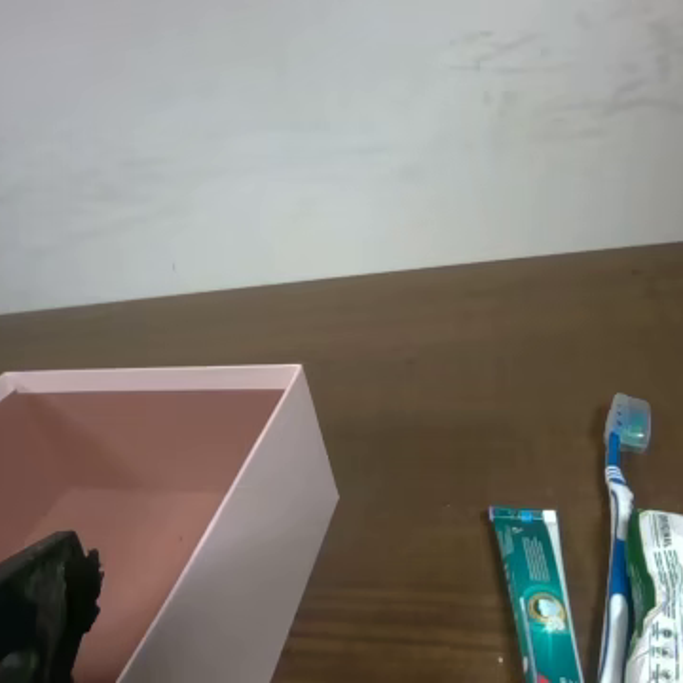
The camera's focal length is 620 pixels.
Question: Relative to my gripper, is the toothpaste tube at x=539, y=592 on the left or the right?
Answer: right

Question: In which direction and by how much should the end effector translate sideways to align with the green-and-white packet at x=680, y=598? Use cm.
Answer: 11.3 cm right

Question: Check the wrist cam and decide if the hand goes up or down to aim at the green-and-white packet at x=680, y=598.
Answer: down

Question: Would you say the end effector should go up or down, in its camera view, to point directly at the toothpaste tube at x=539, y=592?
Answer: down

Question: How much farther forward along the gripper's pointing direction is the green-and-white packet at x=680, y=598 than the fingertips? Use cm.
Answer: 10.0 cm

